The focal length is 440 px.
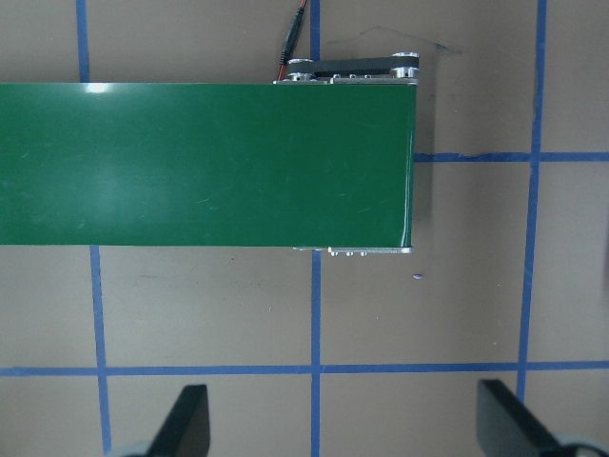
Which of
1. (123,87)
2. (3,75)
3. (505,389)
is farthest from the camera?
(3,75)

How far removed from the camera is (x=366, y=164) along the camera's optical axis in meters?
0.407

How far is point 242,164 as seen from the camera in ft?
1.332

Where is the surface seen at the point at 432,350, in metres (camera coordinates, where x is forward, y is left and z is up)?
(0.505, -0.142, -0.141)

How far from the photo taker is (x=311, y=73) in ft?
1.362

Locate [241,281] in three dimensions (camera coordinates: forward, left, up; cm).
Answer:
(49.1, 7.5, -6.0)

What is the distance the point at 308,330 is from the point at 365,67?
0.286 metres

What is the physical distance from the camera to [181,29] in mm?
455

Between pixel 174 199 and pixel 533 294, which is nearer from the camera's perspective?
pixel 174 199

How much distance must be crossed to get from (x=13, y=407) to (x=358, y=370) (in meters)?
0.401

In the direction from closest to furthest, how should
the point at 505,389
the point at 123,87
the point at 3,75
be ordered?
the point at 505,389 < the point at 123,87 < the point at 3,75

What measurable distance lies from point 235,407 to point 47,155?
33.4 centimetres

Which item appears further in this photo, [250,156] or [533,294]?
[533,294]

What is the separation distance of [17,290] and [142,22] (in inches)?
12.71

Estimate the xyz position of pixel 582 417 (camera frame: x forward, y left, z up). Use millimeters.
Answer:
(519, -326, -225)

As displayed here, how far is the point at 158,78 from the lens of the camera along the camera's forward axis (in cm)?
46.1

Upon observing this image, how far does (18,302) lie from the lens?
490 mm

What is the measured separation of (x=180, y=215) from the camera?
1.344 ft

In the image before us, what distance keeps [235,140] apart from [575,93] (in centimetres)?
36.5

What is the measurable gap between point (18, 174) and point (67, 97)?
3.32 inches

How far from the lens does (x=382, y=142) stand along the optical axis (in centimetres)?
40.5

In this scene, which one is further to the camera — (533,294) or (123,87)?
(533,294)

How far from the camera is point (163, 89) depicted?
39.7 centimetres
